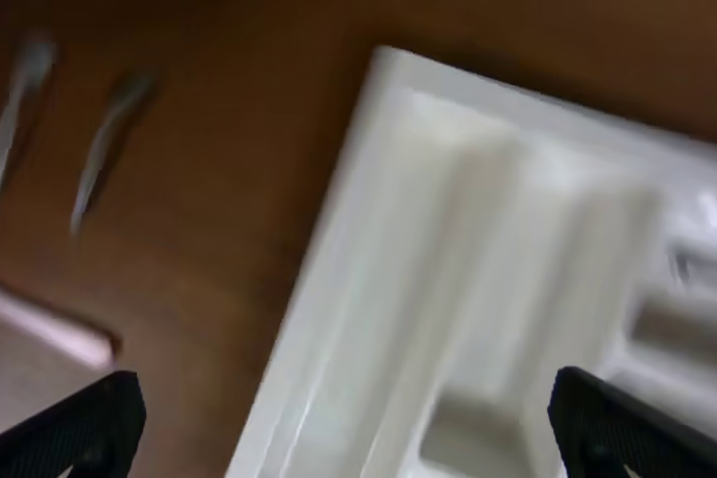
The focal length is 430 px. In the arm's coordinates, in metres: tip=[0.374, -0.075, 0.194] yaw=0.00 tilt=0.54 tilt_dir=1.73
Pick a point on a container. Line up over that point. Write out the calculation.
Container: pixel (456, 267)
Where the gripper would land: (376, 311)
Offset right in the image ≈ 0.053 m
Offset up in the image ≈ 0.030 m
Image right, in the arm's axes = (cos(yaw), sin(yaw)) = (cos(0.00), sin(0.00)) = (1.000, 0.000)
Image up, in the arm's axes = (-sin(yaw), cos(yaw)) = (0.000, 1.000)
Move = offset right × image right + offset up × image up = 0.053 × (1.000, 0.000) + 0.030 × (0.000, 1.000) = (0.053, 0.030) m
Goal = tip + move = (0.374, -0.075) + (0.053, 0.030) = (0.427, -0.045) m
Length of the move = √(0.053² + 0.030²) = 0.061 m
Lined up already (within 0.02 m)? 0.061 ≥ 0.02, so no
